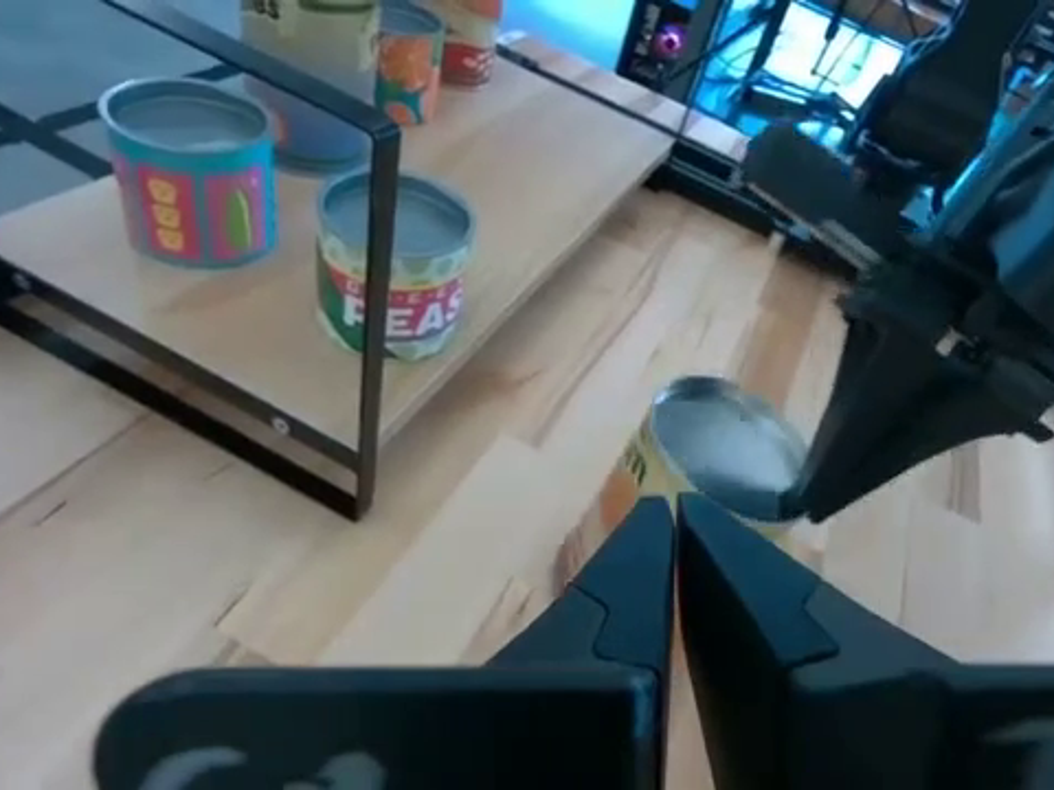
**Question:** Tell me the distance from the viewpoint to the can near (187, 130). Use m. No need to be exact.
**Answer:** About 0.30 metres from the camera.

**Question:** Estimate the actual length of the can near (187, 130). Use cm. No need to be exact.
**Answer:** 8 centimetres or so.

